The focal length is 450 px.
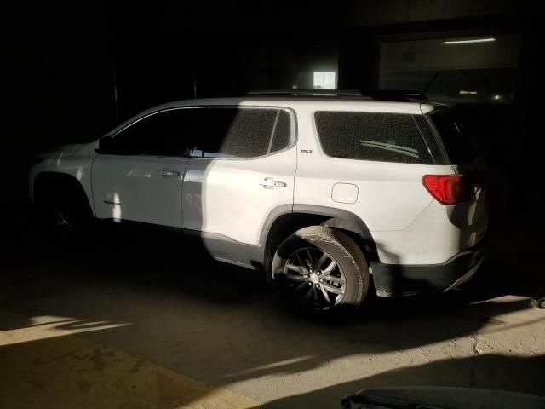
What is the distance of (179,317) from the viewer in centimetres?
381

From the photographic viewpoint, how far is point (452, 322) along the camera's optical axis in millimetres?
3742

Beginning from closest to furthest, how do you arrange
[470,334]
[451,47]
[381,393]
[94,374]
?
[381,393]
[94,374]
[470,334]
[451,47]

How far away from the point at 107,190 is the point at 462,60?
234 inches

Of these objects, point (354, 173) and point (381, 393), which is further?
point (354, 173)

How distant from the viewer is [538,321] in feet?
12.3

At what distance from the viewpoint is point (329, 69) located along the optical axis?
30.7ft

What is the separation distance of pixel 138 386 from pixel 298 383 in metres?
1.04

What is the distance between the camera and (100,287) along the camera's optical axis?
4.33 metres

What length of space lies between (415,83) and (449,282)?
5416mm

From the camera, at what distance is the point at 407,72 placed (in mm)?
7766

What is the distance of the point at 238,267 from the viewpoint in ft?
16.2

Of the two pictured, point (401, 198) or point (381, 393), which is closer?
point (381, 393)

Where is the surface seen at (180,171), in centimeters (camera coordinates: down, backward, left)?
(-30, -412, 85)

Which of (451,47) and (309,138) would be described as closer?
(309,138)

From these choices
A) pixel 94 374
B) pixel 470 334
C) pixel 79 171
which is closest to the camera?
pixel 94 374

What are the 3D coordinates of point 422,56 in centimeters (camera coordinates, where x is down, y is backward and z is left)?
(-248, -753, -252)

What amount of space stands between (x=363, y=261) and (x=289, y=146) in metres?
1.09

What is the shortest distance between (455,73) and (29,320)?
23.2 feet

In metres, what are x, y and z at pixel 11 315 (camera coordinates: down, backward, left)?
(0.94, -3.79, 2.20)

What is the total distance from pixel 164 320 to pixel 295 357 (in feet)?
3.90

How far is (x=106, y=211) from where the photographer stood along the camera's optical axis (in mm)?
4691

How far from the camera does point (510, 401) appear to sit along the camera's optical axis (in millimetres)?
1882
